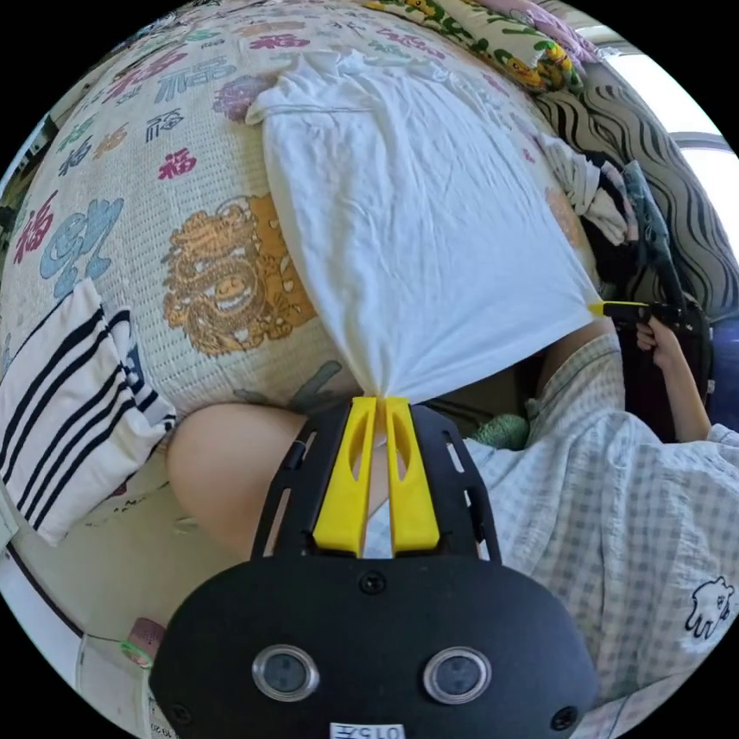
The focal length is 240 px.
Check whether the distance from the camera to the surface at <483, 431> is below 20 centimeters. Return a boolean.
false
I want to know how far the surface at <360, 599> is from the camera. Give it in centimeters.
3.8 centimeters
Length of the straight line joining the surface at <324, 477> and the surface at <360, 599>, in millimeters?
42 millimeters
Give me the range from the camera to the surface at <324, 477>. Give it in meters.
0.076 meters
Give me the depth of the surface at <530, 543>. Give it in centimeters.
17.2 centimeters
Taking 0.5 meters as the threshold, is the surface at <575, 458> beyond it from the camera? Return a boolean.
false
